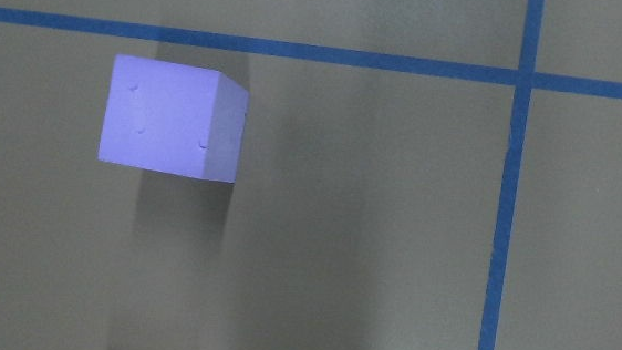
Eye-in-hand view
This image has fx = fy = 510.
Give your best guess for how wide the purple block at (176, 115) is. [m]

About 0.08 metres, judging by the image.

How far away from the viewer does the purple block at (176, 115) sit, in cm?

28 centimetres.

